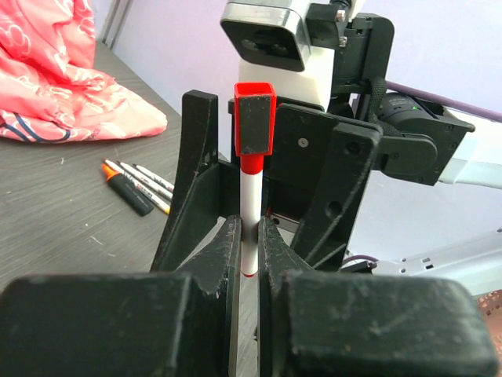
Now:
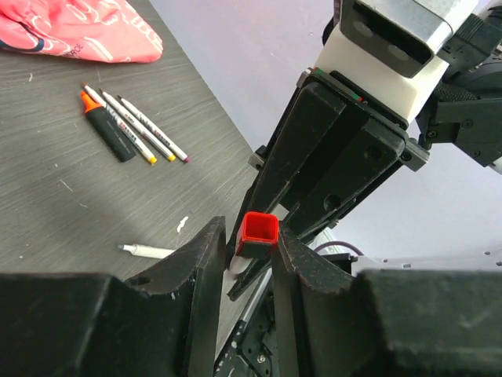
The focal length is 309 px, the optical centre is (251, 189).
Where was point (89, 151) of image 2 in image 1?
[113, 210]
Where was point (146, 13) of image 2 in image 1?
[151, 99]
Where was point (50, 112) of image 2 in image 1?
[79, 184]
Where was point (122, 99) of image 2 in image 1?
[137, 166]
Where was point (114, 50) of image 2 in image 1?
[125, 128]
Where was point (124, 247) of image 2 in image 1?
hidden
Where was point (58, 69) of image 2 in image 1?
[83, 151]
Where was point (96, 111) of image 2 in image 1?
[115, 178]
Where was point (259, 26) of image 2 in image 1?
hidden
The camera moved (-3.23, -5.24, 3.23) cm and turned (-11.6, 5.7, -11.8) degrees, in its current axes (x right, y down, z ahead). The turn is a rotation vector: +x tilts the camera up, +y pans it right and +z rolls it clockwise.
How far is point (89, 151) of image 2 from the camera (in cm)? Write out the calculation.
In image 1: (113, 210)
Lens distortion: small
With the camera's turn undone = (113, 210) rotated by (11.6, -5.7, 11.8) degrees = (77, 113)
Parallax in y = 113 − 151 = -38 px
Pixels from centre = 113 − 189 = -76 px
Depth = (focal length × move down − pixels from centre × move ahead) ÷ parallax = (309 × (-5.24) − (-76) × 3.23) ÷ (-38) = (-1619.16 − (-245.48)) ÷ (-38) = -1373.68 ÷ (-38) = 36.1 cm
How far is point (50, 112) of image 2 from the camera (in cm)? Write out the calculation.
In image 1: (79, 184)
Lens distortion: small
With the camera's turn undone = (79, 184) rotated by (11.6, -5.7, 11.8) degrees = (41, 76)
Parallax in y = 76 − 112 = -36 px
Pixels from centre = 76 − 189 = -113 px
Depth = (focal length × move down − pixels from centre × move ahead) ÷ parallax = (309 × (-5.24) − (-113) × 3.23) ÷ (-36) = (-1619.16 − (-364.99)) ÷ (-36) = -1254.17 ÷ (-36) = 34.8 cm
